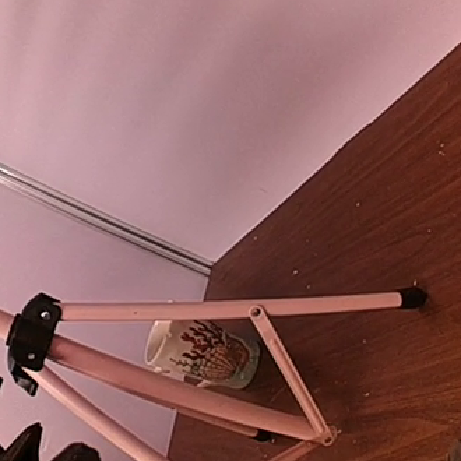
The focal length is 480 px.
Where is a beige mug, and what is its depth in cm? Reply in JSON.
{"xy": [204, 352], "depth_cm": 59.5}
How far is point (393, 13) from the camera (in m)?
0.521
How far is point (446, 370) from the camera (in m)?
0.343
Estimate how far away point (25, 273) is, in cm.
85.9
